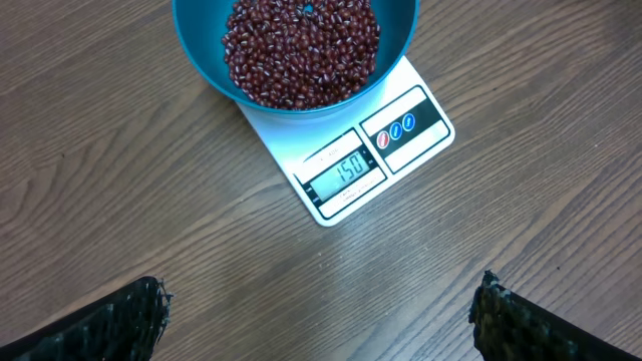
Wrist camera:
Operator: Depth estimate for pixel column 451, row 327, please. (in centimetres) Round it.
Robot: 29 cm
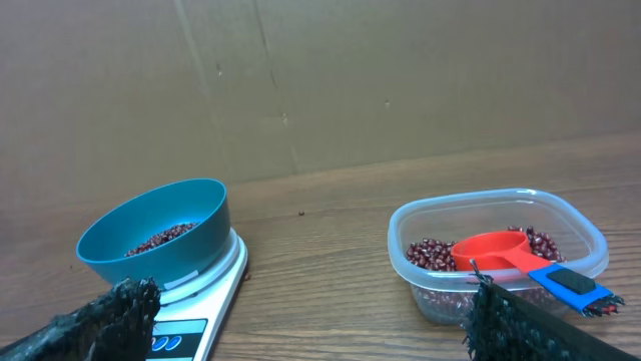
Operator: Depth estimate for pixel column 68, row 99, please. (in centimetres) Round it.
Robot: 66 cm
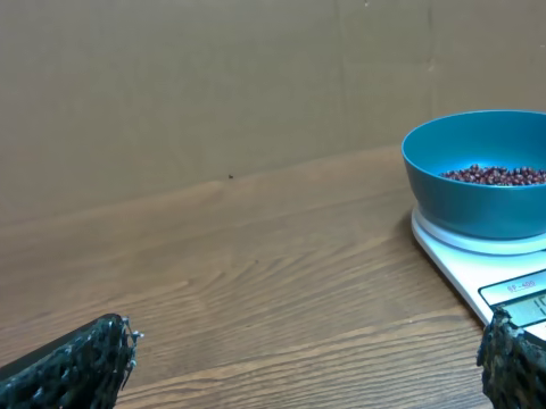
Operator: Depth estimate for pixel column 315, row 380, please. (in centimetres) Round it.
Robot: 27 cm
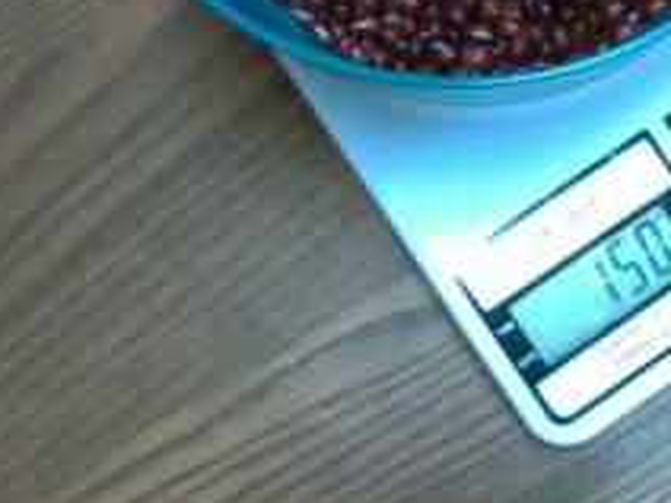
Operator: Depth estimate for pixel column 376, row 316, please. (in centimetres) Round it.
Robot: 31 cm
